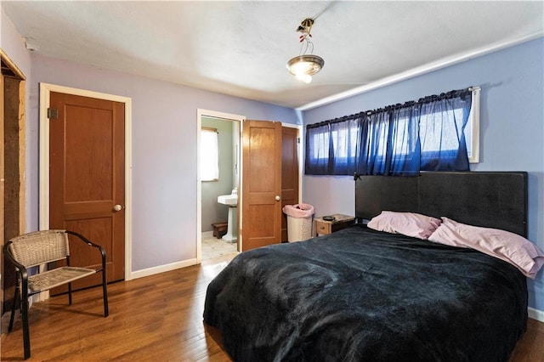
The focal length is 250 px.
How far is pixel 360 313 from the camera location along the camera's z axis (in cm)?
126

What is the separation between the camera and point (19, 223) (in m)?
2.31

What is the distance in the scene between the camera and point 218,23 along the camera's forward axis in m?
2.04

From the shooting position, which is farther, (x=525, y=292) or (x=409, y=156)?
(x=409, y=156)

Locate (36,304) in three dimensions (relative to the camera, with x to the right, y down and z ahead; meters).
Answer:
(-2.34, 1.23, 2.51)

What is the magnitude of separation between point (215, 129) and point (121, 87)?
2.26 meters

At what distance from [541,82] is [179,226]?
4.14 meters

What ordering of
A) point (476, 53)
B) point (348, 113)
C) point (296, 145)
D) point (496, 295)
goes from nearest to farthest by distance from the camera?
point (496, 295) < point (476, 53) < point (348, 113) < point (296, 145)

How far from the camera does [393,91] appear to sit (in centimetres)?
327

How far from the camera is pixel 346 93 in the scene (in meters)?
3.79

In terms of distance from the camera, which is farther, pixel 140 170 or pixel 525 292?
pixel 140 170

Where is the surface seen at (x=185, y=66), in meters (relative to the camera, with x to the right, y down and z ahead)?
(-0.98, -1.30, 2.86)

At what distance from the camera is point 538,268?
6.91 feet

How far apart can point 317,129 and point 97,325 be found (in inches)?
150

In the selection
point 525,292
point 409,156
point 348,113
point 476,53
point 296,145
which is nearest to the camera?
point 525,292

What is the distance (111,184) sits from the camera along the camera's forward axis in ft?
9.71

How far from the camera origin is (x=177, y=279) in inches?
124

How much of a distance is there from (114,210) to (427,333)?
10.4 ft

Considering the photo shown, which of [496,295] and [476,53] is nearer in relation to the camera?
[496,295]

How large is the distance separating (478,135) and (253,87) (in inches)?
106

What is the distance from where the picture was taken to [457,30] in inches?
84.6

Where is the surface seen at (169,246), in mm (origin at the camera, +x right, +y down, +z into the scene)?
(-1386, 880, 3414)

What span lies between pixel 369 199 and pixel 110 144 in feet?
10.9
